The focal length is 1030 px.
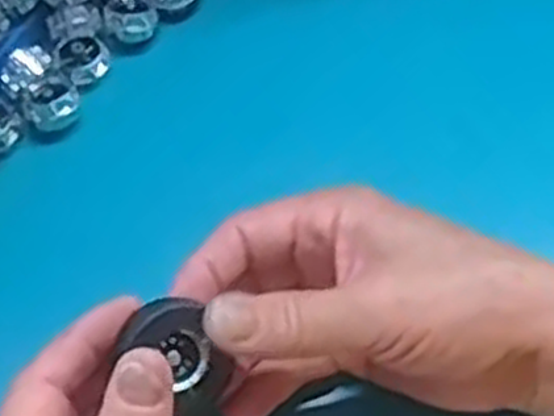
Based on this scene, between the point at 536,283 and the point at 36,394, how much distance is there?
161 mm

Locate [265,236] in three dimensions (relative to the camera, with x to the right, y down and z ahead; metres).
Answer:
(-0.004, 0.010, 0.359)

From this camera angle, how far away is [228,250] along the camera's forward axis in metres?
0.36

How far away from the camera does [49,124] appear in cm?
44.7

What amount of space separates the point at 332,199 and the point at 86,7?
0.18 meters

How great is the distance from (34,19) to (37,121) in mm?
52

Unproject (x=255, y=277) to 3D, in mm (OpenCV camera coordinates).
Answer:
(-8, 25, 372)

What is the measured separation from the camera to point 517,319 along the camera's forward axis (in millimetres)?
324

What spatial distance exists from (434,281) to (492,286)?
1.8 cm

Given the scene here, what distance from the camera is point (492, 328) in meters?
0.32

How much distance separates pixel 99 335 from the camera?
331mm

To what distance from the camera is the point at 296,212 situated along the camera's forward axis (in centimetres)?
35.6

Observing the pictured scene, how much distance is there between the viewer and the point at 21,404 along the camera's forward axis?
0.32m

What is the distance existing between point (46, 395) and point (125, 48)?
204 mm

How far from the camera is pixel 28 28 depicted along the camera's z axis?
18.26 inches

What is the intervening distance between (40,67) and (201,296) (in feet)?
0.54

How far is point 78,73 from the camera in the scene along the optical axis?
1.510 feet

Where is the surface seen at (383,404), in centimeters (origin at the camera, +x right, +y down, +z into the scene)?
(3.9, 7.2, 38.1)
